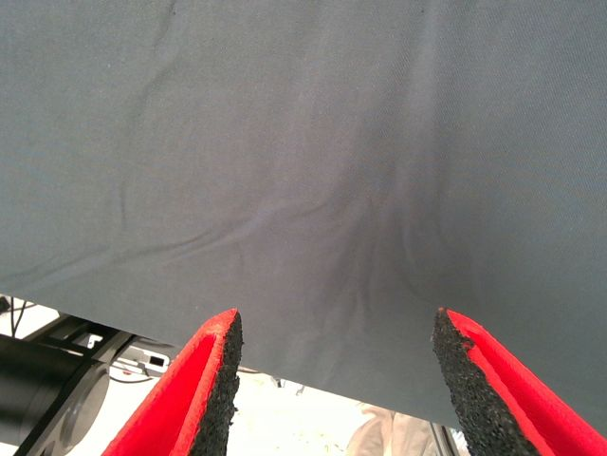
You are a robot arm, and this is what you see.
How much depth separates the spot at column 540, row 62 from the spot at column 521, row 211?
0.031 metres.
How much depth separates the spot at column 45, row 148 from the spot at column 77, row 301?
0.040 metres.
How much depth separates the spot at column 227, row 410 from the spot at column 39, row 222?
0.148 metres.
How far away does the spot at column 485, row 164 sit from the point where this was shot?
0.213 metres.
